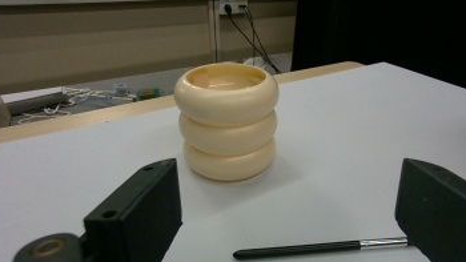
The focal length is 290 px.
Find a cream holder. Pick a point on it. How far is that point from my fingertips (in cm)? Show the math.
Where the fingertips would meet: pixel (290, 173), depth ~ 11.4 cm
Cream holder: pixel (225, 92), depth ~ 25.1 cm
Ahead = object depth - fingertip depth = 25.1 - 11.4 = 13.7 cm
Right of the fingertips ~ -4.5 cm
Down from the fingertips ~ -6.1 cm
Distance = sqrt(ahead**2 + right**2 + down**2) = sqrt(13.7**2 + (-4.5)**2 + (-6.1)**2) = 15.7 cm
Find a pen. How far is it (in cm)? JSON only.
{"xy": [394, 242], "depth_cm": 23.7}
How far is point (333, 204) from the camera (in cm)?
27.8
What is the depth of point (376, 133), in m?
0.39
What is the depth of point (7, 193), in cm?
26.8
